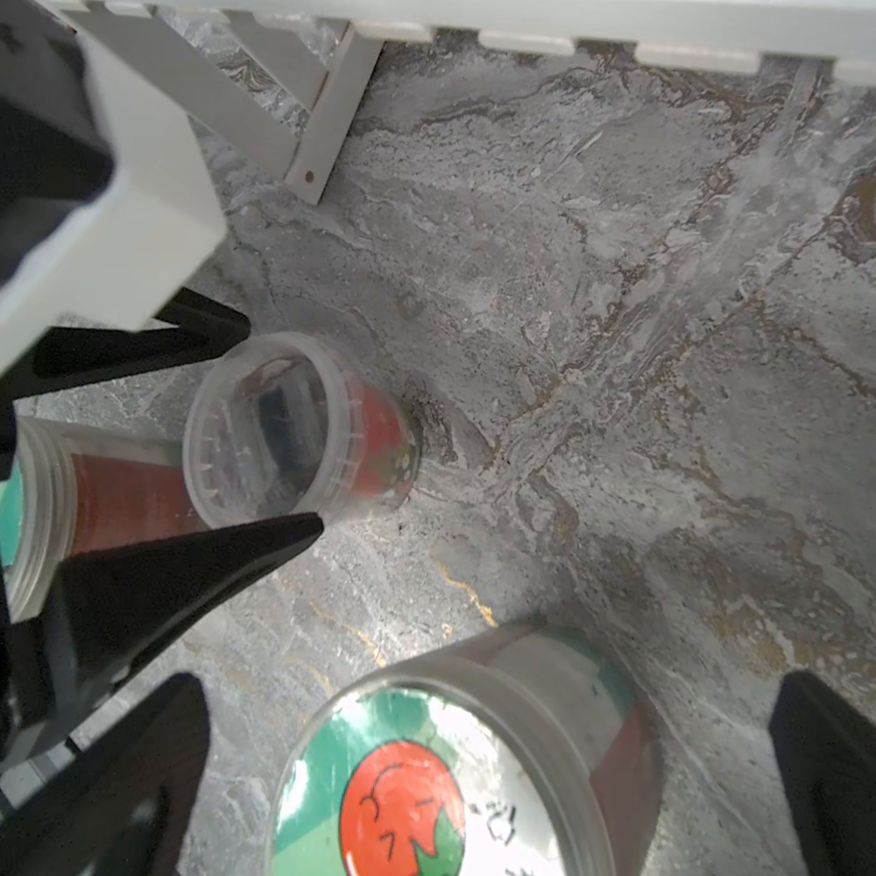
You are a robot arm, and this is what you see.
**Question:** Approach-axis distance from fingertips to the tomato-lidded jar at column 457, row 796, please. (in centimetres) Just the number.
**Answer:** 1.4

